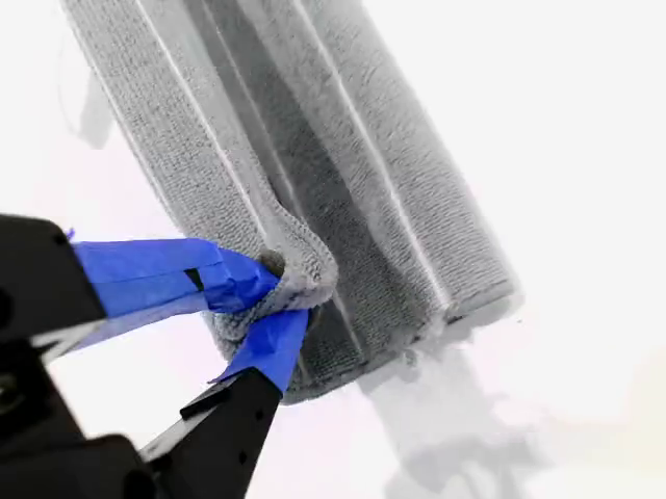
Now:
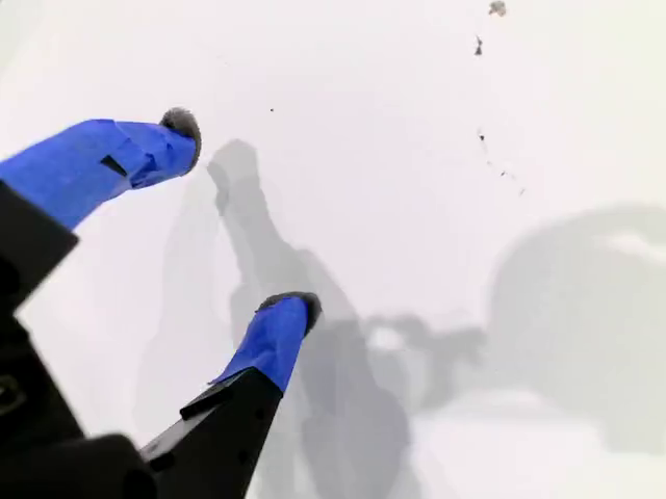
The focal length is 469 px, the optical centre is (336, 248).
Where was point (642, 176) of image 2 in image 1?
out of view
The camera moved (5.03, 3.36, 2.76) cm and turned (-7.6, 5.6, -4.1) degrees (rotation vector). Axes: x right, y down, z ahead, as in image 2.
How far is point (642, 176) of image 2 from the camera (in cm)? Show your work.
In image 1: out of view, so can't triangulate
Depth ≈ 11.6 cm
